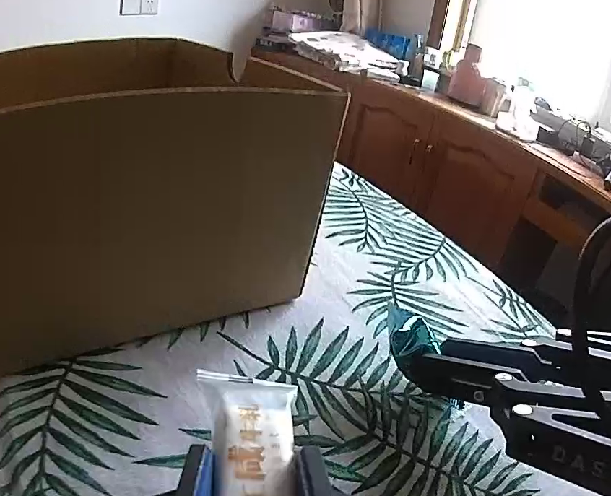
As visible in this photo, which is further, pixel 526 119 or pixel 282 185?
pixel 526 119

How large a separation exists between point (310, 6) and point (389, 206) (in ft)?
7.082

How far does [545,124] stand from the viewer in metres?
1.344

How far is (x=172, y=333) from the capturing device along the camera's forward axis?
0.705 feet

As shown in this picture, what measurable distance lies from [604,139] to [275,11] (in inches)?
60.45

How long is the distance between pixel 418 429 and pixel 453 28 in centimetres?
193.4

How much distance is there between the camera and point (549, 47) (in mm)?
1433

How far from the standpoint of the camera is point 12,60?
0.273m

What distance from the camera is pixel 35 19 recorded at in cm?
143.8

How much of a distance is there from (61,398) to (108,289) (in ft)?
0.175

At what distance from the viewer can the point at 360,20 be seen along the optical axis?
1844 mm

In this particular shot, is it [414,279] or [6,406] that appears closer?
[6,406]

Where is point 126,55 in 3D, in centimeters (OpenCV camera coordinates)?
(-14.3, -17.0, 32.9)

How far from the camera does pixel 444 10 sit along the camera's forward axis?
164.1 centimetres

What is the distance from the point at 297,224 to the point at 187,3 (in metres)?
2.025

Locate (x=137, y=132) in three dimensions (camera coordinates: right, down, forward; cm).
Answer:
(-5.8, -4.4, 14.8)

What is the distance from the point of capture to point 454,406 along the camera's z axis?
21.0 centimetres

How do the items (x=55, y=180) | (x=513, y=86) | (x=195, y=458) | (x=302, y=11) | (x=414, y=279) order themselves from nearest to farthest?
(x=195, y=458) → (x=55, y=180) → (x=414, y=279) → (x=513, y=86) → (x=302, y=11)

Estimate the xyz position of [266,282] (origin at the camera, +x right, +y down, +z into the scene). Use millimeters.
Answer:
(-20, 18, 234)

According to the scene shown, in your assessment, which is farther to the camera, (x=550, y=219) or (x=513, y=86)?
(x=513, y=86)

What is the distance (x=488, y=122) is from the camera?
4.300 ft

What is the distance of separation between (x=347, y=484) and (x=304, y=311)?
4.33 inches

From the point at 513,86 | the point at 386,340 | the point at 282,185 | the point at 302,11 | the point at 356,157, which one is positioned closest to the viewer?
the point at 282,185
